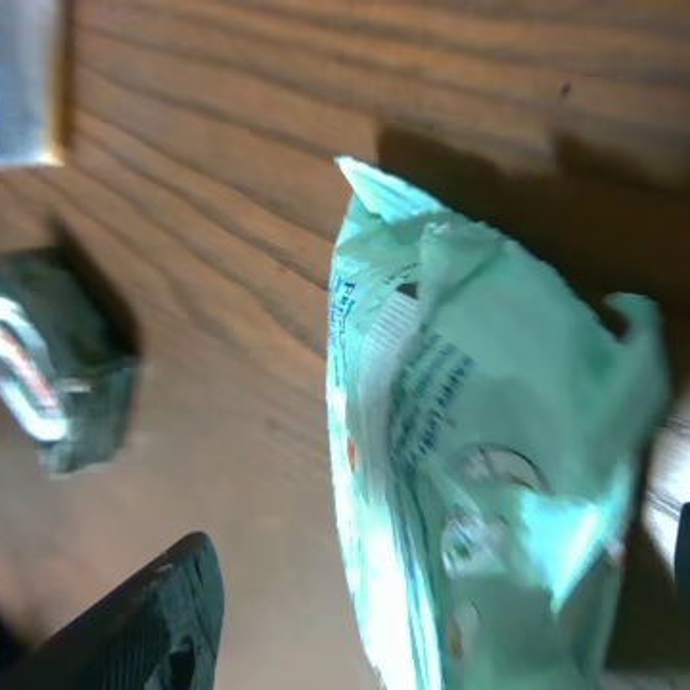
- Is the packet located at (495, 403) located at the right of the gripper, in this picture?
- Yes
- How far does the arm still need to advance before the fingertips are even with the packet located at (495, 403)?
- Approximately 8 millimeters
